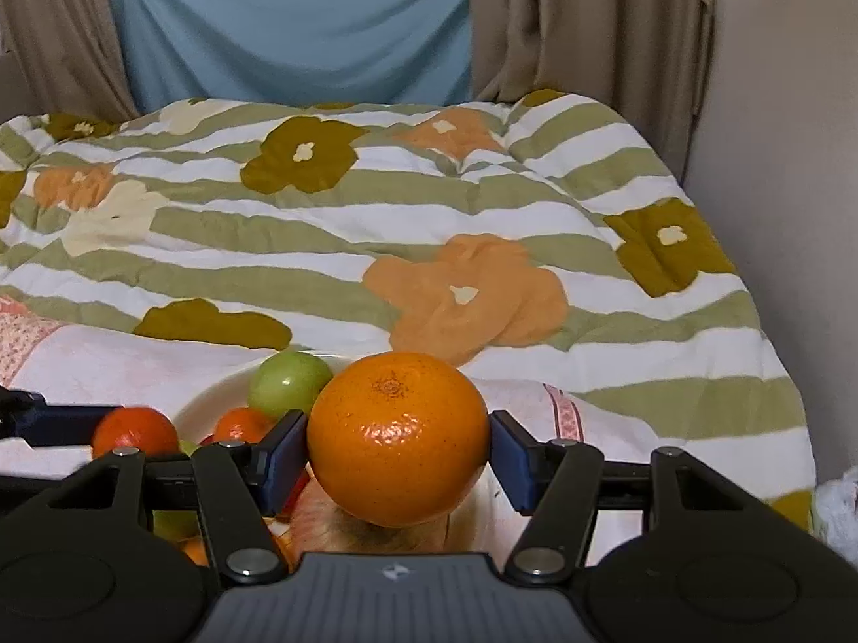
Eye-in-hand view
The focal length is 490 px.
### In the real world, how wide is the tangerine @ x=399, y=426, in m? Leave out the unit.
0.049

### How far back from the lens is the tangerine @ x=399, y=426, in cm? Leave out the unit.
12.0

